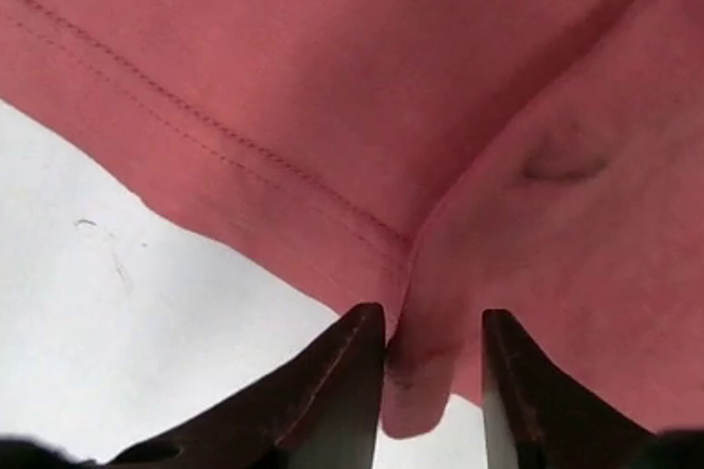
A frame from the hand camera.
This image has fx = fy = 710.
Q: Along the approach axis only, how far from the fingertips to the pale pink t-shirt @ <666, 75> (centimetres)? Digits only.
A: 2.6
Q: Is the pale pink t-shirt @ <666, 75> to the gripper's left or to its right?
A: right
